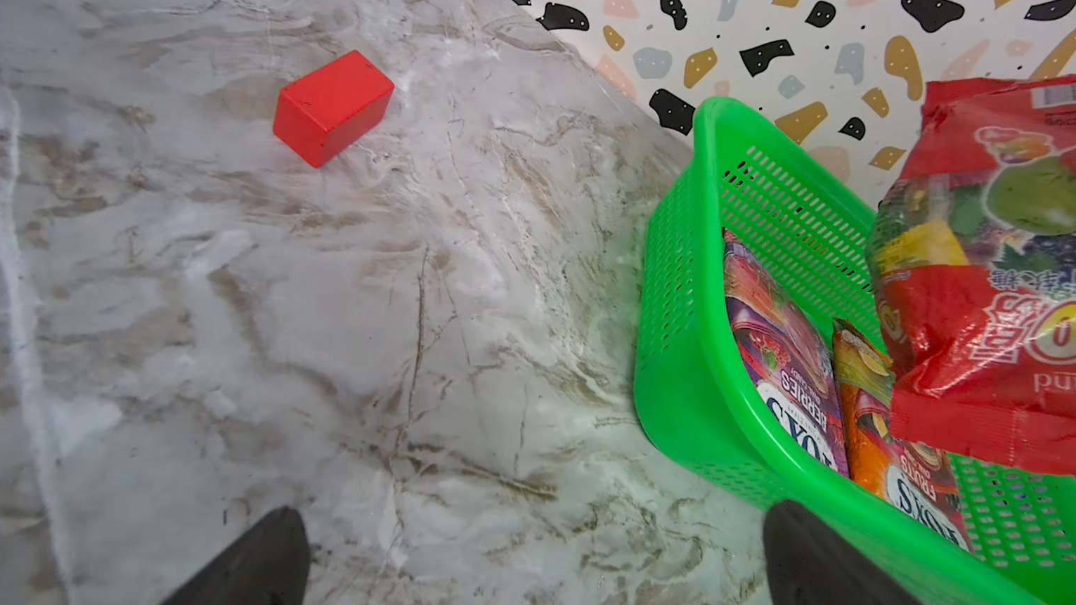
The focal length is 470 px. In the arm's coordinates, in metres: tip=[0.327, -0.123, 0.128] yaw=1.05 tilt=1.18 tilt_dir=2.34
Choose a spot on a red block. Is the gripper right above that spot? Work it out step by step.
Red block: pixel (334, 104)
Going straight down, the gripper lands at: (363, 574)
Gap right in the image ≈ -0.060 m
Gap up in the image ≈ 0.181 m
Image right, in the arm's axes = (cos(yaw), sin(yaw)) = (cos(1.05), sin(1.05)) = (0.498, 0.867)
Image up, in the arm's axes = (-sin(yaw), cos(yaw)) = (-0.867, 0.498)
Move = gap right × image right + gap up × image up = -0.060 × (0.498, 0.867) + 0.181 × (-0.867, 0.498) = (-0.187, 0.038) m
New position = tip + move = (0.327, -0.123) + (-0.187, 0.038) = (0.140, -0.085) m
Distance to move = √((-0.187)² + 0.038²) = 0.191 m
Lined up (within 0.02 m)? 0.191 ≥ 0.02, so no
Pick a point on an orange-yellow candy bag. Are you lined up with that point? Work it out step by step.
Orange-yellow candy bag: pixel (901, 469)
Going straight down, the gripper lands at: (363, 574)
Gap right in the image ≈ 0.317 m
Gap up in the image ≈ 0.061 m
Image right, in the arm's axes = (cos(yaw), sin(yaw)) = (cos(1.05), sin(1.05)) = (0.498, 0.867)
Image up, in the arm's axes = (-sin(yaw), cos(yaw)) = (-0.867, 0.498)
Move = gap right × image right + gap up × image up = 0.317 × (0.498, 0.867) + 0.061 × (-0.867, 0.498) = (0.105, 0.305) m
New position = tip + move = (0.327, -0.123) + (0.105, 0.305) = (0.432, 0.182) m
Distance to move = √(0.105² + 0.305²) = 0.323 m
Lined up (within 0.02 m)? 0.323 ≥ 0.02, so no
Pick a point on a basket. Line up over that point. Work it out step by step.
Basket: pixel (1036, 575)
Going straight down, the gripper lands at: (363, 574)
Gap right in the image ≈ 0.430 m
Gap up in the image ≈ 0.009 m
Image right, in the arm's axes = (cos(yaw), sin(yaw)) = (cos(1.05), sin(1.05)) = (0.498, 0.867)
Image up, in the arm's axes = (-sin(yaw), cos(yaw)) = (-0.867, 0.498)
Move = gap right × image right + gap up × image up = 0.430 × (0.498, 0.867) + 0.009 × (-0.867, 0.498) = (0.206, 0.377) m
New position = tip + move = (0.327, -0.123) + (0.206, 0.377) = (0.533, 0.254) m
Distance to move = √(0.206² + 0.377²) = 0.430 m
Already lined up (within 0.02 m)? 0.430 ≥ 0.02, so no
